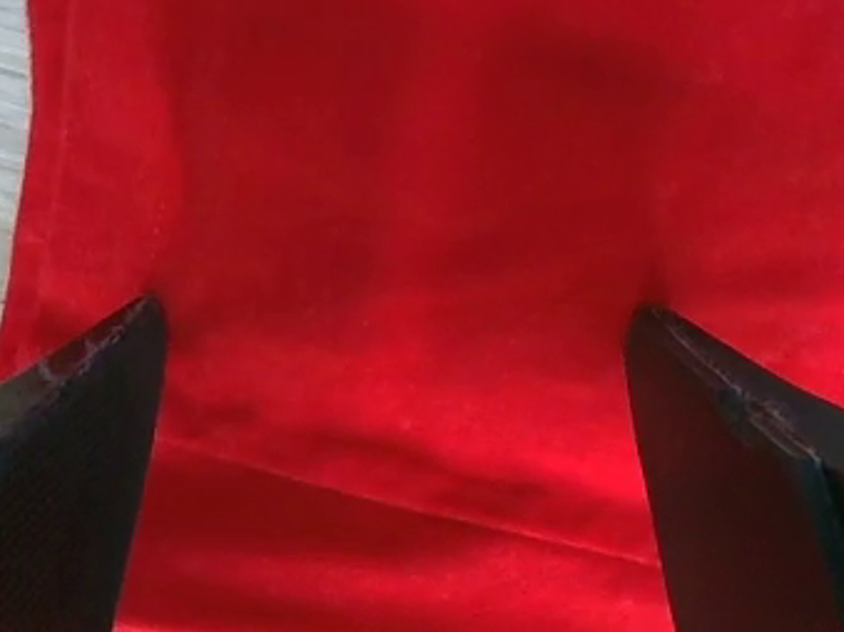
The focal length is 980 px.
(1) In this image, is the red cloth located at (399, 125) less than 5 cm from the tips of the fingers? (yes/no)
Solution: Yes
